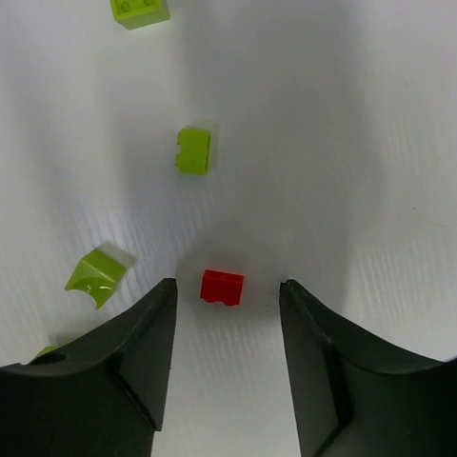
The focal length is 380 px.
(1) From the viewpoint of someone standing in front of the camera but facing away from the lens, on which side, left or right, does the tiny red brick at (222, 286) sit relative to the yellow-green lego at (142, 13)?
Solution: right
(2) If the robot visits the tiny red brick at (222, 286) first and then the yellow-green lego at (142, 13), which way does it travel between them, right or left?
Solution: left
